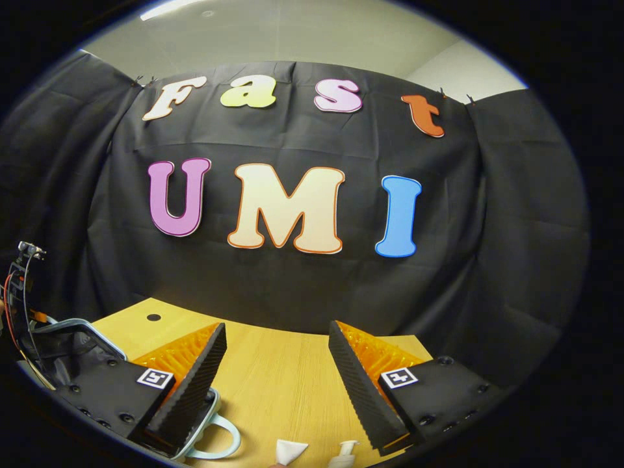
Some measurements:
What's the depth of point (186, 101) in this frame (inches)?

26.4 inches

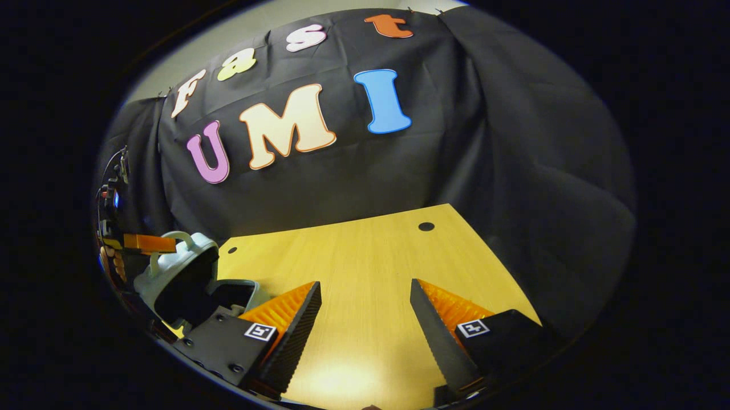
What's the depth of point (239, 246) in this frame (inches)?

29.1 inches

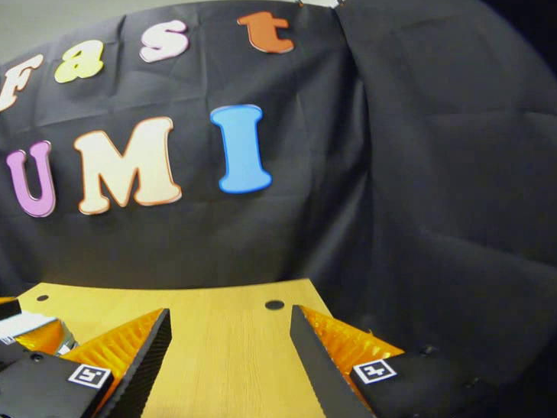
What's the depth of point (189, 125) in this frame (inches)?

29.4 inches

